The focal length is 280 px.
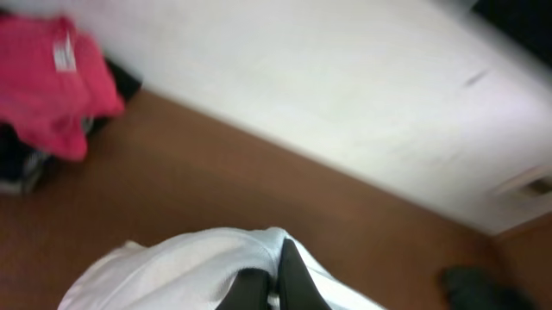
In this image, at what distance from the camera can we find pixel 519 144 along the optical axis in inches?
24.72

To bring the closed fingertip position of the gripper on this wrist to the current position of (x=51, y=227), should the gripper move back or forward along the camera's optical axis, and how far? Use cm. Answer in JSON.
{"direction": "forward", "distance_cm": 26.0}

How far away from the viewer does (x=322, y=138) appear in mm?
648

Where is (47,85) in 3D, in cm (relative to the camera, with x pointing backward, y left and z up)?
(-37.8, 31.4, 9.7)

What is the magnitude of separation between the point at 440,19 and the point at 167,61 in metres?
0.486

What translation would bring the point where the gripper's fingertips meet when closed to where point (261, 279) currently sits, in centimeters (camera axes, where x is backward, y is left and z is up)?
(2.8, 0.3, 0.4)

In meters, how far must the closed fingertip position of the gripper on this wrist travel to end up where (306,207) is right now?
0.510

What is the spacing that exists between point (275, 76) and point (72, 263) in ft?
1.416

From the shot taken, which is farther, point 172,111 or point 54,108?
point 172,111

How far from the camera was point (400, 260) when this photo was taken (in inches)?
25.00

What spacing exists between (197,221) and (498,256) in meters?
0.945

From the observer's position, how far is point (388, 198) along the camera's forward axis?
76.8 cm

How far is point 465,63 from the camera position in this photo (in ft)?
1.654

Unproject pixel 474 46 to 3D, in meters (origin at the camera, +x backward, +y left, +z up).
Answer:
(-0.482, -0.345, 0.192)

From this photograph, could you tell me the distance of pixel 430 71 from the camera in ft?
1.700

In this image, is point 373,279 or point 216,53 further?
point 373,279

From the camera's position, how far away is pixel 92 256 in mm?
357

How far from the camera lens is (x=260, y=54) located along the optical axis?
51.5cm

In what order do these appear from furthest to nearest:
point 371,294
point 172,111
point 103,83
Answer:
point 172,111 → point 371,294 → point 103,83

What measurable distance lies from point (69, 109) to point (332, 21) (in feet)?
1.365

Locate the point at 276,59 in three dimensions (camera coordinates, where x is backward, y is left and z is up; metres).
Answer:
(-0.520, 0.001, 0.180)

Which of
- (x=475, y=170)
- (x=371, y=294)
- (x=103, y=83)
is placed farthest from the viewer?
(x=475, y=170)

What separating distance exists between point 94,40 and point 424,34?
0.582m

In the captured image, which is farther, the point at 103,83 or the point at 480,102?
the point at 480,102

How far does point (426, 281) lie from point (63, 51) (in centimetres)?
82.6

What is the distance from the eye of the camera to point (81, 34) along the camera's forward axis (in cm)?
47.7

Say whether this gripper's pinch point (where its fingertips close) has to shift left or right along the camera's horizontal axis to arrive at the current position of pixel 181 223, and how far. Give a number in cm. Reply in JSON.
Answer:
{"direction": "left", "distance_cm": 15.0}
